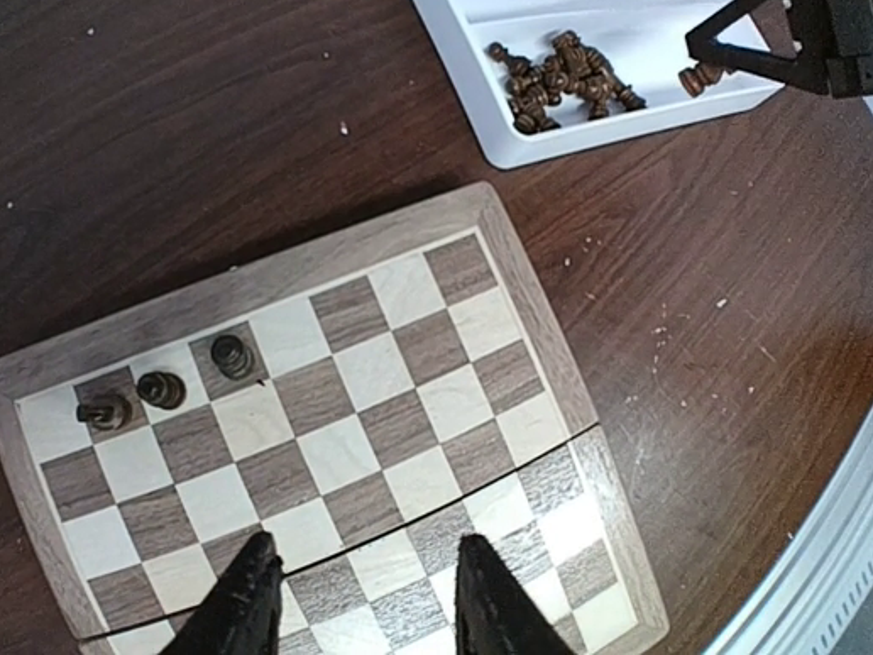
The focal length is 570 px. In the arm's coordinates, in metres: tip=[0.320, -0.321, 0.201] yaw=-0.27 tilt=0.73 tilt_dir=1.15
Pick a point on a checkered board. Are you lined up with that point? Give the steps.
Checkered board: pixel (379, 599)
Where the gripper would land, going straight down: (320, 483)
Error right in the picture ≈ 0.029 m
Error up in the picture ≈ -0.058 m
Picture right, in the arm's axes = (cos(yaw), sin(yaw)) = (cos(-0.27), sin(-0.27)) = (0.964, -0.267)
Picture up, in the arm's axes = (-sin(yaw), cos(yaw)) = (0.267, 0.964)
Move = error right × picture right + error up × picture up = 0.029 × (0.964, -0.267) + (-0.058) × (0.267, 0.964) = (0.012, -0.064) m
Goal = tip + move = (0.320, -0.321) + (0.012, -0.064) = (0.332, -0.385) m
Distance to move = √(0.012² + (-0.064)²) = 0.065 m
Lined up (within 0.02 m)? 0.065 ≥ 0.02, so no
